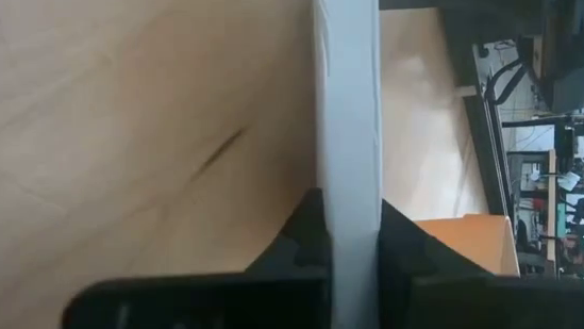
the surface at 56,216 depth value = 73 mm
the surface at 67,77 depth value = 74 mm
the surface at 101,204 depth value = 80 mm
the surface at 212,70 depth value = 102 mm
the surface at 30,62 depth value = 69 mm
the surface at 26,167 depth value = 69 mm
